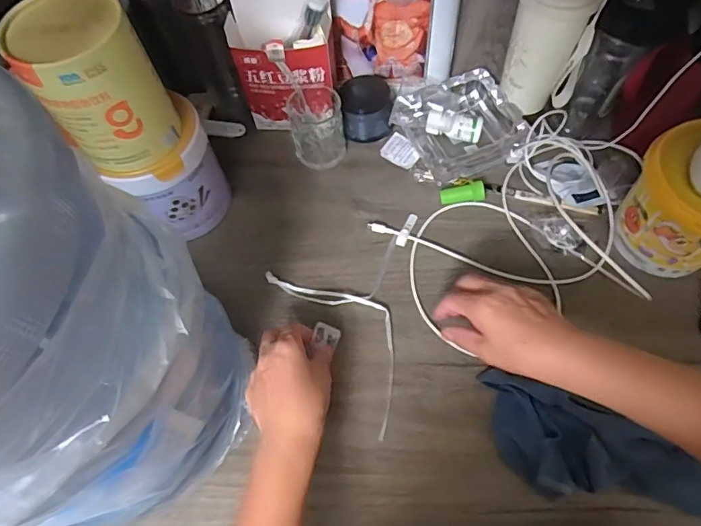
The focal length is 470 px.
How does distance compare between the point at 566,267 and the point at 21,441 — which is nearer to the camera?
the point at 21,441

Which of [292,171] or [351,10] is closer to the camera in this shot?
[351,10]

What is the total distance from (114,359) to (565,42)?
22.52 inches

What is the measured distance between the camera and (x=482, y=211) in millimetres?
593

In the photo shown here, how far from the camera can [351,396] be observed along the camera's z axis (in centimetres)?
50.3

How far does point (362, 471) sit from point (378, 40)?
1.701ft

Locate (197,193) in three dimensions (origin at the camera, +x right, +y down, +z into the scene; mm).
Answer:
(-177, -80, 547)

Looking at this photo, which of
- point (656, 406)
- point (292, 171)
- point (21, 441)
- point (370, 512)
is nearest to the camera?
point (21, 441)

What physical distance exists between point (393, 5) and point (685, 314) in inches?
19.40

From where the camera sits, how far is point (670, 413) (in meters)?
0.325

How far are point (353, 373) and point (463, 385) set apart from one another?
0.118 metres

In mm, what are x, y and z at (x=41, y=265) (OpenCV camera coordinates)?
(-138, 1, 213)

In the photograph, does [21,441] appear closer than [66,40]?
Yes

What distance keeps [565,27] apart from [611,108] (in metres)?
0.127

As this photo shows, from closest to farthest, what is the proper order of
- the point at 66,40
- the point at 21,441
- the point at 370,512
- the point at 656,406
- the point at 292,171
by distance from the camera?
the point at 21,441
the point at 656,406
the point at 66,40
the point at 370,512
the point at 292,171

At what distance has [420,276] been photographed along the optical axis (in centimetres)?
56.3

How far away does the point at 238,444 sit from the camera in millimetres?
481

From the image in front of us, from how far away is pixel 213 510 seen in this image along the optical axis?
0.457m

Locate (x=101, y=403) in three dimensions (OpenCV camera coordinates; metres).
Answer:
(-0.138, 0.078, 0.265)

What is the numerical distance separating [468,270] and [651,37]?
319 mm

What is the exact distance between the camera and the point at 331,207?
24.18 inches

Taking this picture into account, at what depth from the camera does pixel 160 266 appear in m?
0.317

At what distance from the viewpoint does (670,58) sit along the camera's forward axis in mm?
509
